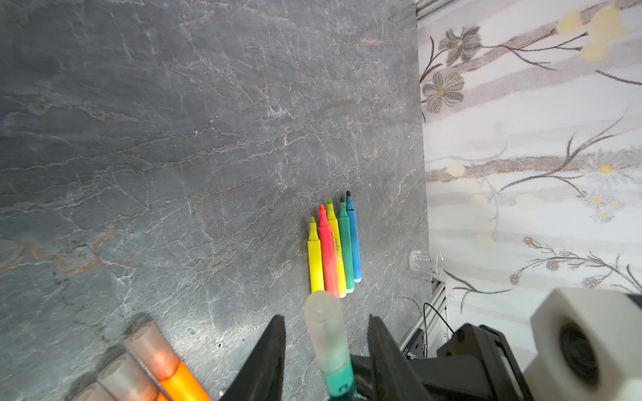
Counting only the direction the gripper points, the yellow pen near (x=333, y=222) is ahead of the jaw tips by 18 centimetres.
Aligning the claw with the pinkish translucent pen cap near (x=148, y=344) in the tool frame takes 12 centimetres to the left and 6 centimetres down.
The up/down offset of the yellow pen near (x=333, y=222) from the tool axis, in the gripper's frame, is 6 centimetres down.
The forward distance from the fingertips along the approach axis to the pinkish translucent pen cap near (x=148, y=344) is 3 centimetres.
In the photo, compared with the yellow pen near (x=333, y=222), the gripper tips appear lower.
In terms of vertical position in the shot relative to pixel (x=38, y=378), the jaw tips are further up.
